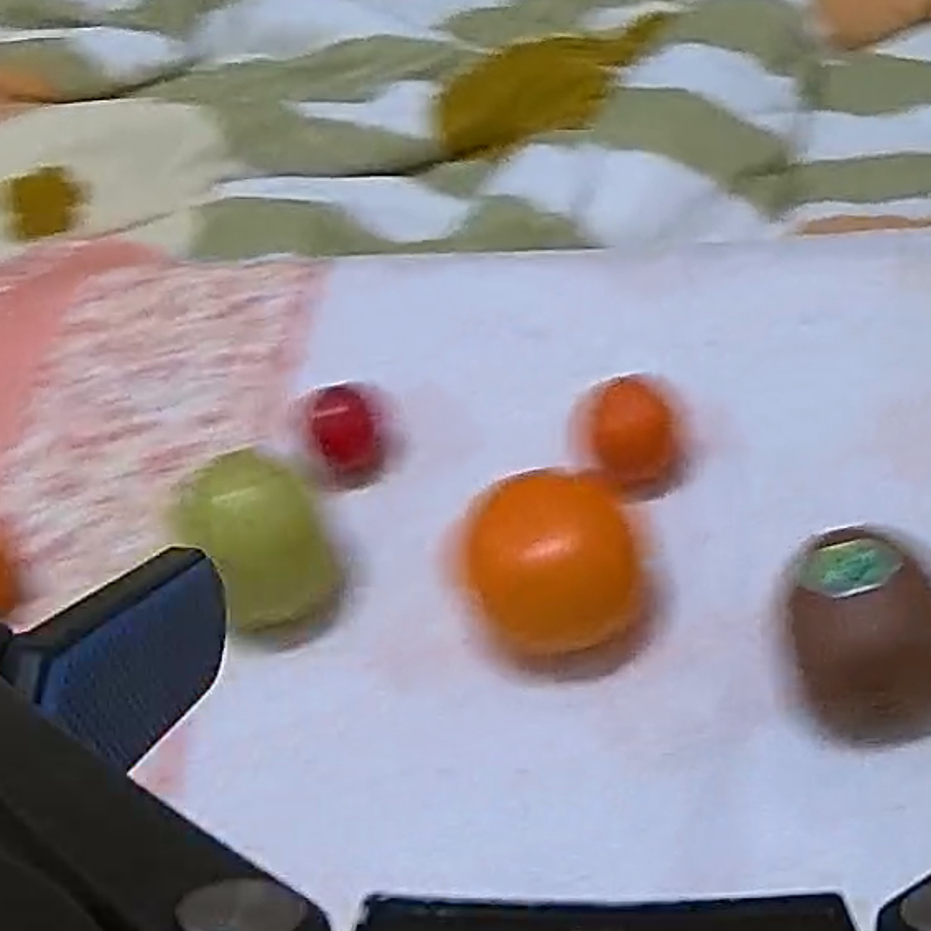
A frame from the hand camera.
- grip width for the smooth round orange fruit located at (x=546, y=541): 5.1 cm.
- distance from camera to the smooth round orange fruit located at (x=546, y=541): 34.5 cm.
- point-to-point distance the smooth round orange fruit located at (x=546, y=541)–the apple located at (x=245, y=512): 9.1 cm.
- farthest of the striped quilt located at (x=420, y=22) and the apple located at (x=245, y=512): The striped quilt.
